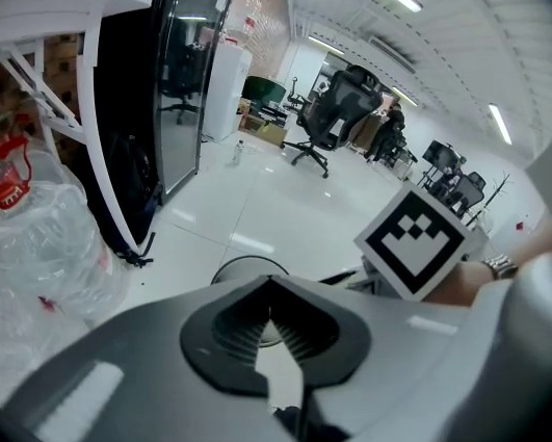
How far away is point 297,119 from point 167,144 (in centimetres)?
142.1

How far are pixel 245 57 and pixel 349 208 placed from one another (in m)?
1.639

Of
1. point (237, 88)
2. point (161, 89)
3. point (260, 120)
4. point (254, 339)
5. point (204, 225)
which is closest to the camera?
point (254, 339)

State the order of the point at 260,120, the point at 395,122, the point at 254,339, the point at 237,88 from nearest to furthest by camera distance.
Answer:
the point at 254,339, the point at 237,88, the point at 260,120, the point at 395,122

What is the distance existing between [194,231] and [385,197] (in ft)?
8.366

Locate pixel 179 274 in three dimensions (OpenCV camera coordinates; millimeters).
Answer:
(-375, 219, 551)

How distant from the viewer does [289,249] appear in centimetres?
85.1

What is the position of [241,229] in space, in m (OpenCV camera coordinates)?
(-0.178, 0.045, 0.811)

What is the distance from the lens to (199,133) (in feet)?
2.416

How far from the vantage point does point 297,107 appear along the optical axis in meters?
4.412

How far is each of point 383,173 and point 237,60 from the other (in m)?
3.895

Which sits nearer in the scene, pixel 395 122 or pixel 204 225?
pixel 204 225

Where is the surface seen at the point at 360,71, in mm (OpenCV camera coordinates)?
(698, -1151, 838)

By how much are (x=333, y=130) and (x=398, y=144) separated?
4428mm

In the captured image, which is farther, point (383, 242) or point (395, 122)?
point (395, 122)

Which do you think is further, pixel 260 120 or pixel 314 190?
pixel 260 120

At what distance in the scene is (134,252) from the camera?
0.465 m

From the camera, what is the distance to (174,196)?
2.491 feet

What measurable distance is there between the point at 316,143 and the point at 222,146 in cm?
91.0

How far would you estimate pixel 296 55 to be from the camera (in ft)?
10.892

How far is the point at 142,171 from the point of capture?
17.65 inches

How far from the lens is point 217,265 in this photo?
64.0 cm

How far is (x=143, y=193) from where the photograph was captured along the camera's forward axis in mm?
483
